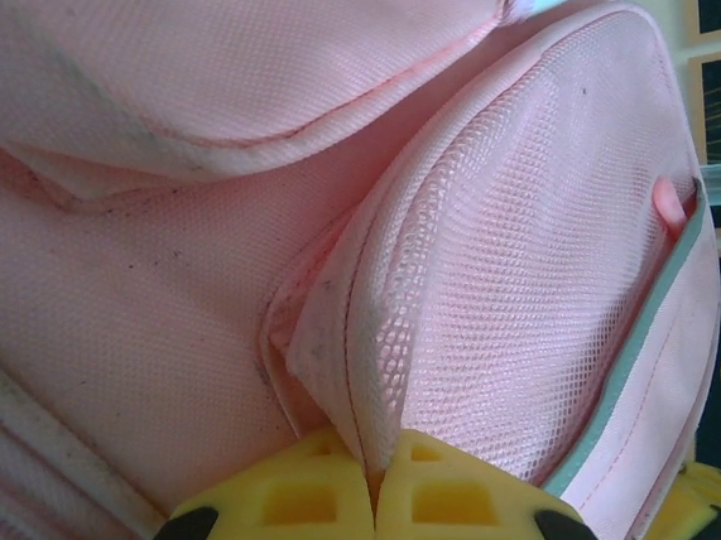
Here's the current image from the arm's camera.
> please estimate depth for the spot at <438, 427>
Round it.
Estimated at 10 centimetres.
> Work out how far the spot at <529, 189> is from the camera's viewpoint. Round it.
Around 12 centimetres.
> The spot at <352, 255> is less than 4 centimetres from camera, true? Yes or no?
No
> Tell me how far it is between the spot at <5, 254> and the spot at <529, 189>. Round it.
Somewhere around 10 centimetres.
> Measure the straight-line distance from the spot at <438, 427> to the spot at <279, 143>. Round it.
My estimate is 6 centimetres.
